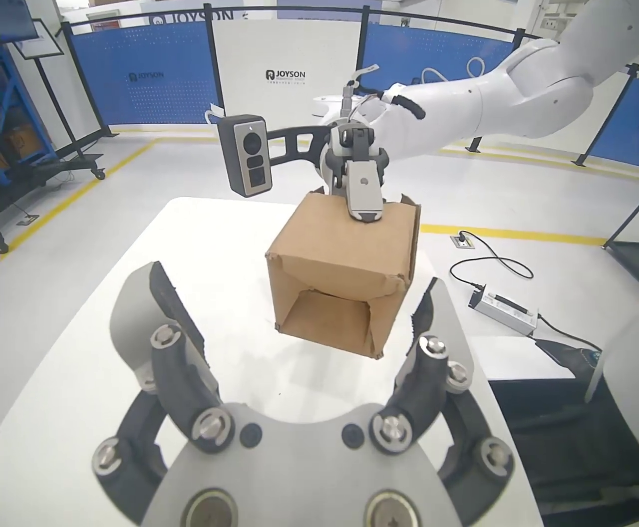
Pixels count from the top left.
> depth from camera for the power adapter @ (504, 313)
Measure in cm. Tell me briefly.
About 105.0 centimeters from the camera.
> Please compute the straight-line distance between the spot at pixel (313, 151) and the power adapter @ (504, 313). Measure in cm. Answer in a sentence.
That's roughly 124.4 centimeters.
> the spot at pixel (313, 151) or the spot at pixel (170, 158) nearer to camera
Tell me briefly.
The spot at pixel (313, 151), it seems.
> What is the distance between the spot at pixel (192, 187) and the spot at pixel (54, 373), measured point to point in cm? Tell me briefly.
Roughly 190.1 centimeters.
> Can you tell how much farther the camera is from the spot at pixel (119, 64) than from the spot at pixel (426, 436) in cm? Tell me briefly.
Around 199.6 centimeters, I think.
> What's the extra depth of the spot at pixel (192, 187) beyond the spot at pixel (126, 404) in cm? Tell me briefly.
Close to 164.2 centimeters.
> Please tell me the depth of the spot at pixel (54, 373) as seen from the camera. Measure in cm. Tell me briefly.
Somewhere near 27.7 centimeters.
> How far apart are the spot at pixel (170, 158) and the spot at pixel (126, 404) in real space, point to point in cm? Answer in a sentence.
It comes to 265.0 centimeters.
